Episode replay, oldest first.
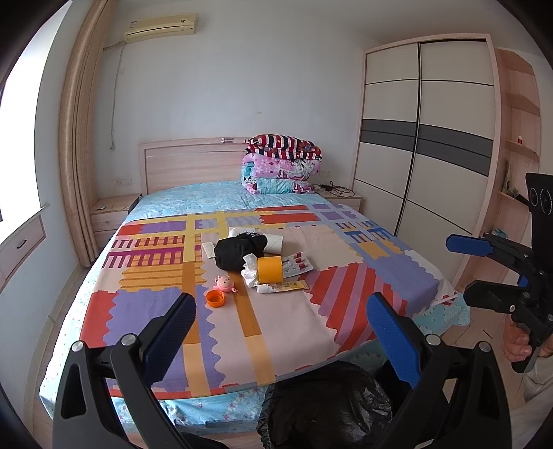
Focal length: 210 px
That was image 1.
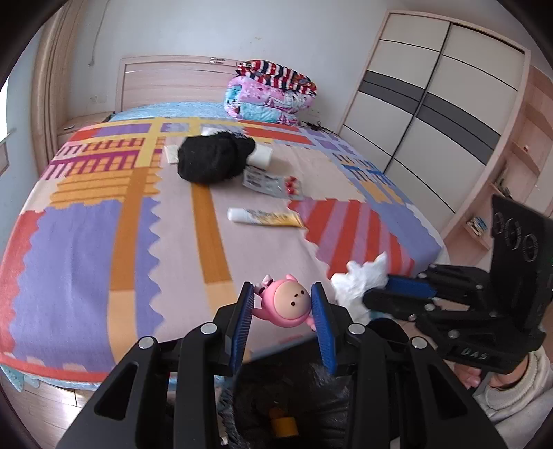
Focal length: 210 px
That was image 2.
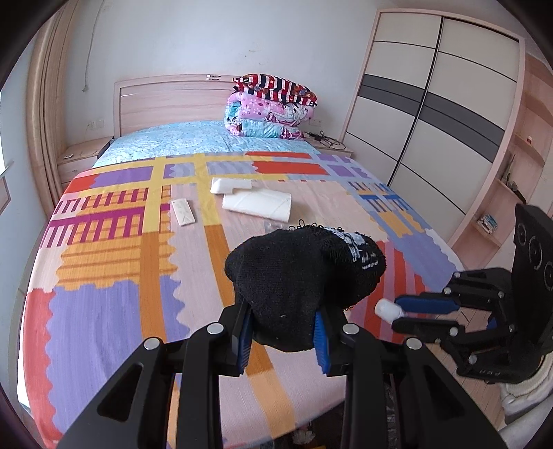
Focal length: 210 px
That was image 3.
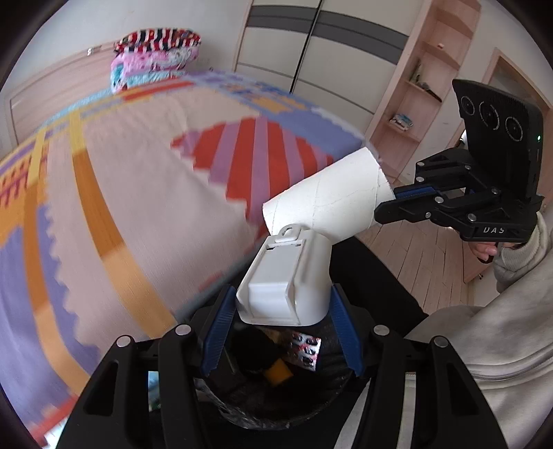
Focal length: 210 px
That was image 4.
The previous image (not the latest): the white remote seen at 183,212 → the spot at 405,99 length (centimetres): 214
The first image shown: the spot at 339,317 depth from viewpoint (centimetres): 31
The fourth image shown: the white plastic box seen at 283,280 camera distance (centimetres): 10
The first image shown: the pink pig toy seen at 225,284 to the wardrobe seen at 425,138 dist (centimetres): 207
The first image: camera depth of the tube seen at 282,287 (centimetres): 36
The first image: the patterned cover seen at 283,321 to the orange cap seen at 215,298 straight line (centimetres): 12
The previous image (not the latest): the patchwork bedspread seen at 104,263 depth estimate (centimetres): 19
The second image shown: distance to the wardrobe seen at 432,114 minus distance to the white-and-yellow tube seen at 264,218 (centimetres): 102
